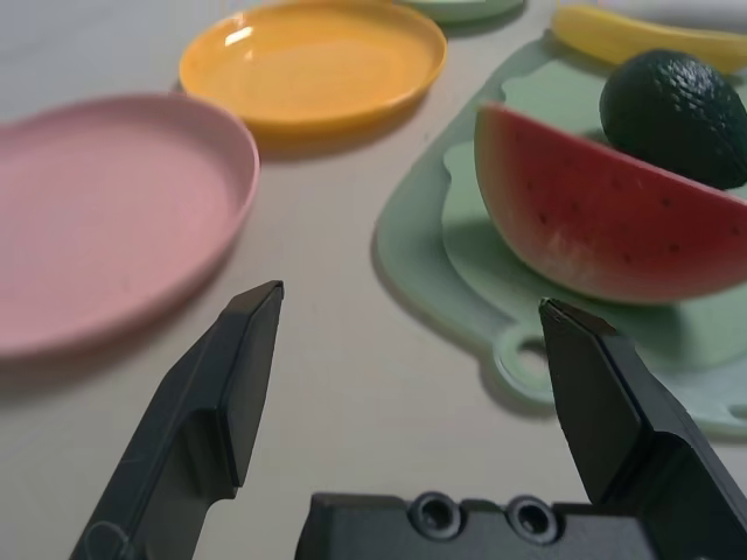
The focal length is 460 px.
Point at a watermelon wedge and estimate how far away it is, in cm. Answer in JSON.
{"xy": [608, 224], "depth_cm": 17.2}
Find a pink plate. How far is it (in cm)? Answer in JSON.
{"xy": [128, 191], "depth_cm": 24.7}
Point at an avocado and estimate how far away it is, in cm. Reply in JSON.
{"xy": [670, 111], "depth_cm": 21.9}
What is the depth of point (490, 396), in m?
0.172
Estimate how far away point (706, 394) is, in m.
0.166
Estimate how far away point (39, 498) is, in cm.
15.7
